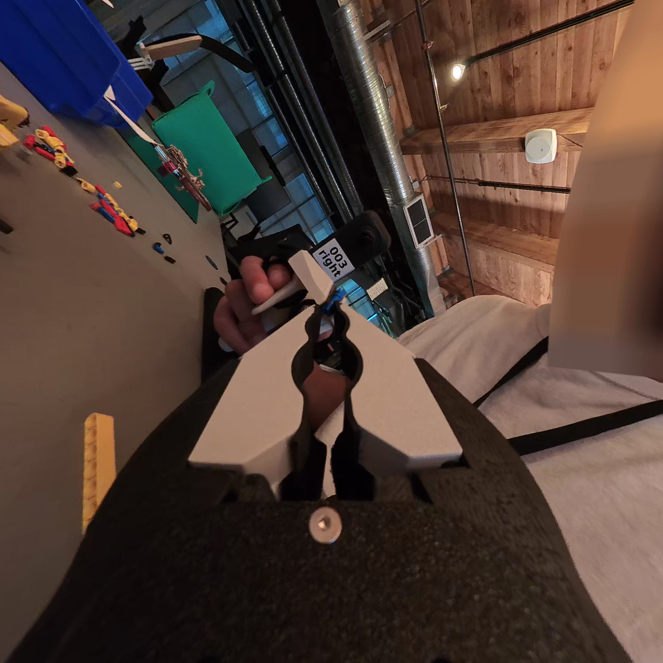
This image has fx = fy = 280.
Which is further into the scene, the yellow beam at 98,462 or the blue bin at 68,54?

the blue bin

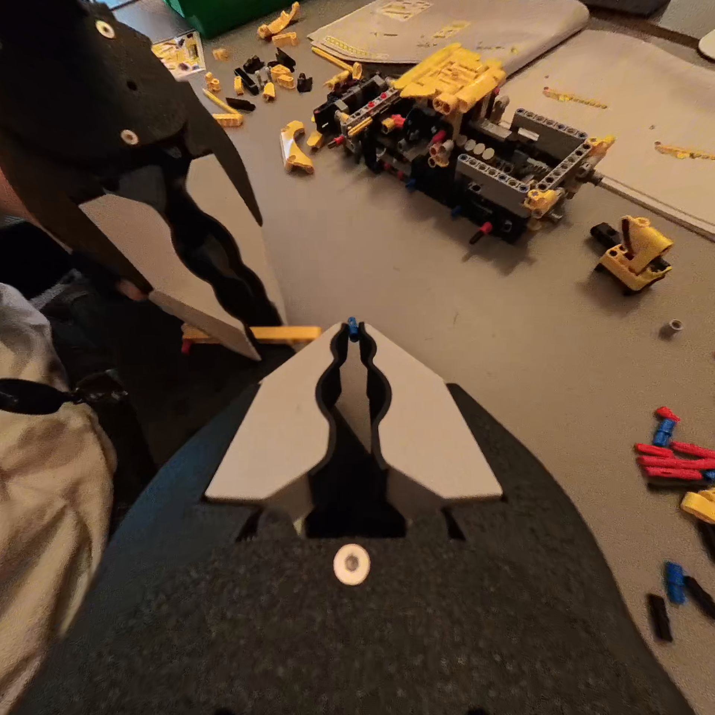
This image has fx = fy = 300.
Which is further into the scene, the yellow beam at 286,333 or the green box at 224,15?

the green box

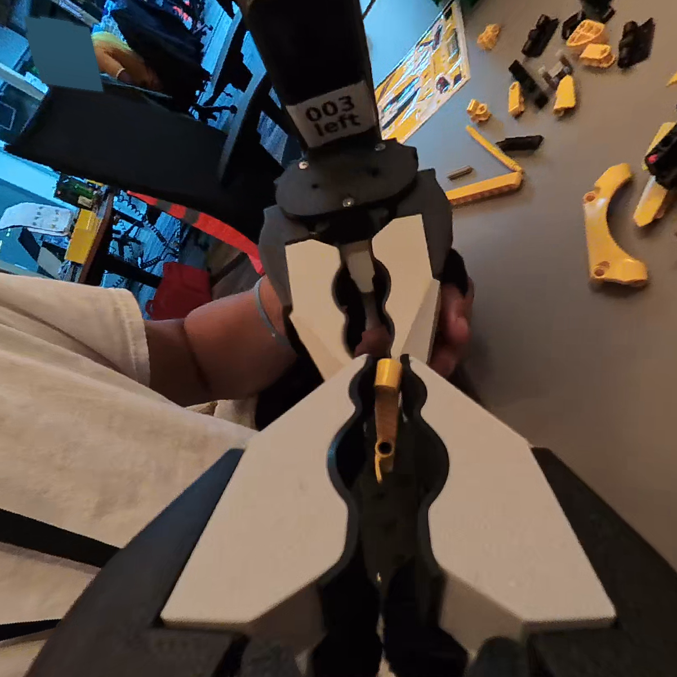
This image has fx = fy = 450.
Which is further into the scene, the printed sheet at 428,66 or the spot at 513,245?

the printed sheet at 428,66

